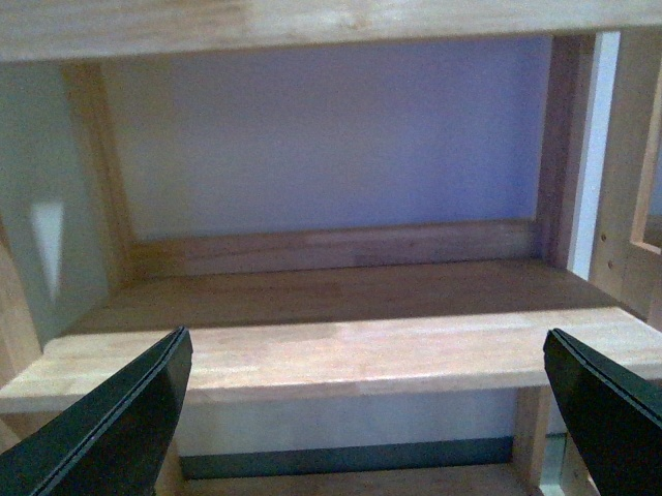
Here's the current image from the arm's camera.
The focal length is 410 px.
Operator: Tell me if the bare shelf at <341, 357> is beyond 30 centimeters from the camera.
Robot: Yes.
Operator: Tell me if the back rail at <331, 248> is beyond 30 centimeters from the camera.
Robot: Yes.
Operator: Tell me if the point at <331, 35> is beyond 35 centimeters from the camera.
Robot: No.
Operator: Tell me if the point at <114, 444> is beyond 4 centimeters from the camera.
Robot: Yes.
Operator: Tell me if the point at <553, 237> is beyond 90 centimeters from the camera.
Robot: No.
